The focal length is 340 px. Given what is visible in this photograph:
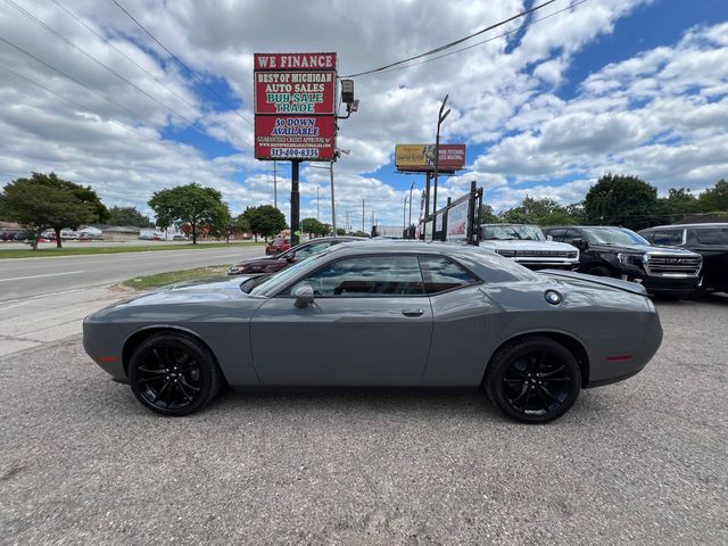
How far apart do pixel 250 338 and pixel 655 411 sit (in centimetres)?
341

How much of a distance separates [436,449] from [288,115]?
13016mm

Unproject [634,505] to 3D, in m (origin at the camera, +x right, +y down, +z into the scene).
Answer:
(1.50, 1.29, 1.86)

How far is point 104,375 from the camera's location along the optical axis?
343 centimetres

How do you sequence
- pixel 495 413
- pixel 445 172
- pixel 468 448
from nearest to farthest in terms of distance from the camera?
pixel 468 448 < pixel 495 413 < pixel 445 172

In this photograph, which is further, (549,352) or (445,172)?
(445,172)

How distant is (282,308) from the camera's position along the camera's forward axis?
2576 mm

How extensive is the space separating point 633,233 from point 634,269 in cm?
208

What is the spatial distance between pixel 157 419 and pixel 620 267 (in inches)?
349

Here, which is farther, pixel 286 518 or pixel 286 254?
pixel 286 254

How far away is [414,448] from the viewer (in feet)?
7.61

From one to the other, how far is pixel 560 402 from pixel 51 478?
348 centimetres

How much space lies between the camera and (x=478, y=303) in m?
2.56

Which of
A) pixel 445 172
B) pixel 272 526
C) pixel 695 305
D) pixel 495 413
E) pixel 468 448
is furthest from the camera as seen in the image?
pixel 445 172

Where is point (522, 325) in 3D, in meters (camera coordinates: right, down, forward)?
(1.19, 0.40, 2.53)

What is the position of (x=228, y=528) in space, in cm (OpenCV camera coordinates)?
(-69, 129, 170)

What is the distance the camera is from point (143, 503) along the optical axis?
185cm

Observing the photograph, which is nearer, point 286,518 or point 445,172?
point 286,518

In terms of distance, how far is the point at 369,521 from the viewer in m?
1.74

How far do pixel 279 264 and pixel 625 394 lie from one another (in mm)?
6375

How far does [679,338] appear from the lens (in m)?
4.81

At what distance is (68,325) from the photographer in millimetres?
5305

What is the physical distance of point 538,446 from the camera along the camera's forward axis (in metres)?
2.35
